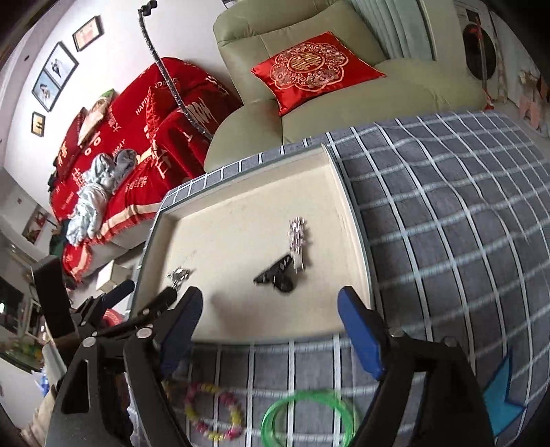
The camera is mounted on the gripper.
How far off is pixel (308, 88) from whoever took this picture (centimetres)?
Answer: About 58.1 cm
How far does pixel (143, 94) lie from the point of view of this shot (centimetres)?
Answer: About 100.4 cm
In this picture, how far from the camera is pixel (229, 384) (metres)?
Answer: About 0.166 m
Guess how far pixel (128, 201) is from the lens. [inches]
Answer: About 36.8 in
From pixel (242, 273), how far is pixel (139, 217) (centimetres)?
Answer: About 99.9 cm
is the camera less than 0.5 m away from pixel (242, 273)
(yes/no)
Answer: Yes
